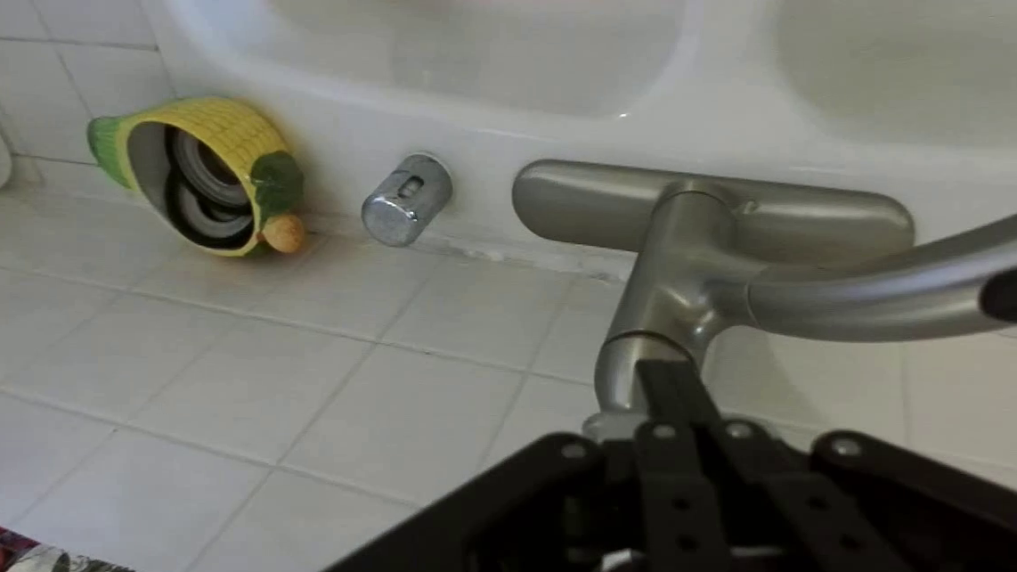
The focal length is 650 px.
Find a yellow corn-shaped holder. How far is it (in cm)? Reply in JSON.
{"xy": [212, 133], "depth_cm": 44.9}
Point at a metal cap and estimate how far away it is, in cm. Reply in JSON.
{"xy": [409, 200], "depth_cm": 43.8}
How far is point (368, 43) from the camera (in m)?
0.448
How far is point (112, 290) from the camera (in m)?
0.500
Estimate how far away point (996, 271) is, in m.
0.199
